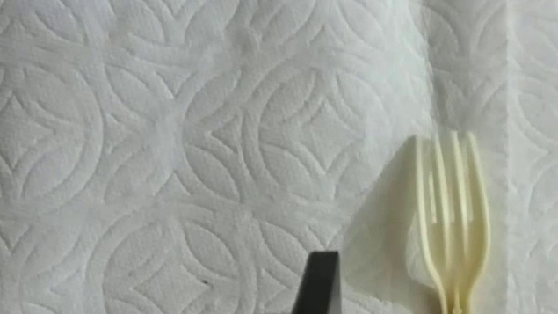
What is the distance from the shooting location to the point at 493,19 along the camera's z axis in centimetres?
22.9

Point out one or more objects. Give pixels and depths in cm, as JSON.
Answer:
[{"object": "fork", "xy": [456, 257], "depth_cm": 21.5}]

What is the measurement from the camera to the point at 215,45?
0.24 m

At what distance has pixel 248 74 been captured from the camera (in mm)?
236

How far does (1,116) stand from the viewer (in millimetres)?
242

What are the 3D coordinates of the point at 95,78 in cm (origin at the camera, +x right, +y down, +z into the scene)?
(-6.2, -2.7, 24.1)

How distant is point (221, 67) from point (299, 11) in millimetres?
34

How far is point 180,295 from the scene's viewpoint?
0.762 ft

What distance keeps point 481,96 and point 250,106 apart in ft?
0.27

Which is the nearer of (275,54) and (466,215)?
(466,215)

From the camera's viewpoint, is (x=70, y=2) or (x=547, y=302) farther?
(x=70, y=2)

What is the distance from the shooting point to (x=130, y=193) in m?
0.24

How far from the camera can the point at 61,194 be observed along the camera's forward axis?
238 mm

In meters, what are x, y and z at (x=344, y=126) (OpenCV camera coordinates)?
(0.024, -0.011, 0.231)

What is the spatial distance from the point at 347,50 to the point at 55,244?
0.12 m

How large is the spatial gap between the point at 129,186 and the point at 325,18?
3.56 inches

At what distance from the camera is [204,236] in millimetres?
233
